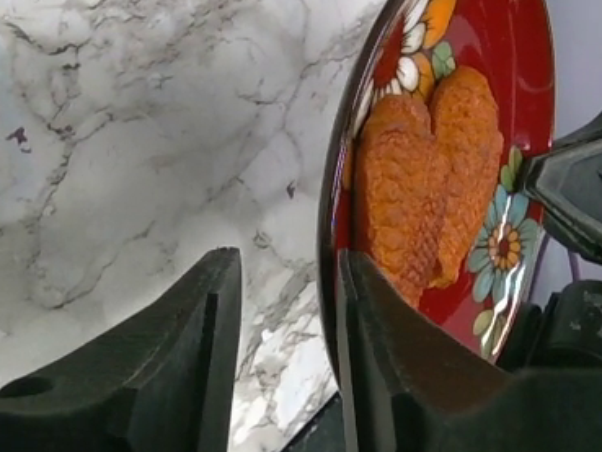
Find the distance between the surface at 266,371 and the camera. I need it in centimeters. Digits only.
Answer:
34.3
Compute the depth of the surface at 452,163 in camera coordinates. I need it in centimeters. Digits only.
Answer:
18.5
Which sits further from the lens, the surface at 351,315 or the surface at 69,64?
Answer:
surface at 69,64
